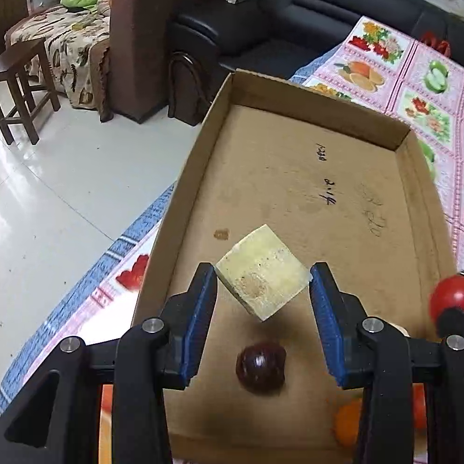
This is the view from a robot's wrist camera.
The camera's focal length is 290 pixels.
Against the pale fruit chunk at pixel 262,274, in depth from the camera, the shallow brown cardboard tray at pixel 254,169 is farther.
Vertical direction in the photo, the pale fruit chunk to the shallow brown cardboard tray at pixel 254,169: up.
